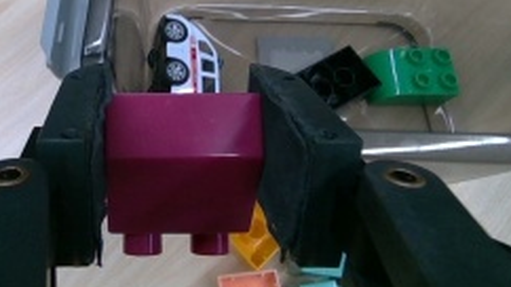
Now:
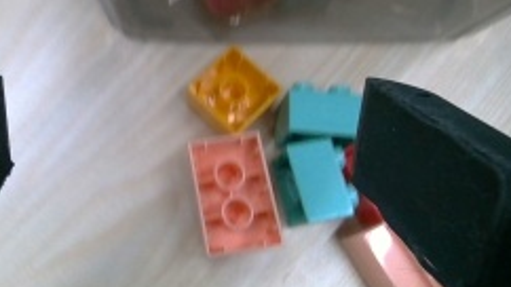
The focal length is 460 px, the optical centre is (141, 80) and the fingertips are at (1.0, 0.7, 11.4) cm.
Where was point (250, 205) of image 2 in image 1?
out of view
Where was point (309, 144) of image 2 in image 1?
[318, 286]
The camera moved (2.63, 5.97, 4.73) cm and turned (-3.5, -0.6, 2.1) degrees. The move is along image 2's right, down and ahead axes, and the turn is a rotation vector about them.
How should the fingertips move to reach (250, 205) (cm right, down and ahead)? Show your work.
In image 1: out of view, so can't triangulate
Depth by eye ≈ 19.2 cm
Right of the camera = (x − centre x) × depth / focal length = (250 − 141) × 19.2 / 460 = 4.5 cm
Down from the camera = (y − centre y) × depth / focal length = (205 − 80) × 19.2 / 460 = 5.2 cm
Offset = (right, down, depth) − fingertips = (4.5, 5.2, 19.2) − (1.0, 0.7, 11.4) = (3.5, 4.5, 7.8) cm
If I closed now, would that point be between the fingertips? no
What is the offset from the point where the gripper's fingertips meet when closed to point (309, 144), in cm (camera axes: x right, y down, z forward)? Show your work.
In image 1: (318, 286)
Lens distortion: small
Corrected for the turn = (318, 286) rotated by (3.5, 0.6, -2.1) degrees = (326, 247)
Parallax in y = 247 − 144 = 103 px
Pixels from centre = 247 − 80 = 167 px
Depth = (focal length × move down − pixels from centre × move ahead) / parallax = (460 × 5.97 − 167 × 4.73) / 103 = (2746.2 − 789.91) / 103 = 1956.29 / 103 = 19.0 cm
Right of the camera = (x − centre x) × depth / focal length = (309 − 141) × 19.0 / 460 = 6.9 cm
Down from the camera = (y − centre y) × depth / focal length = (144 − 80) × 19.0 / 460 = 2.6 cm
Offset = (right, down, depth) − fingertips = (6.9, 2.6, 19.0) − (1.0, 0.7, 11.4) = (5.9, 1.9, 7.6) cm
If I closed now, would that point be between the fingertips? no
